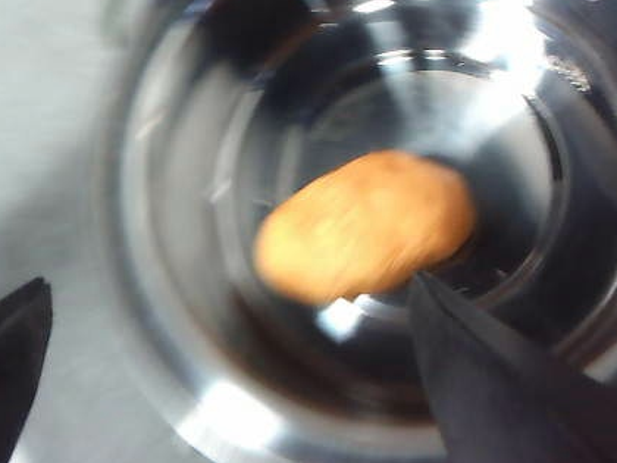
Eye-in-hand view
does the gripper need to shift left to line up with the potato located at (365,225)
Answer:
no
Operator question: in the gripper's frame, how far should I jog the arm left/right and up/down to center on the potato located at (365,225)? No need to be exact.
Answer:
right 5cm; down 6cm
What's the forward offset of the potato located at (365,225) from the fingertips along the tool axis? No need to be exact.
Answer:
13cm
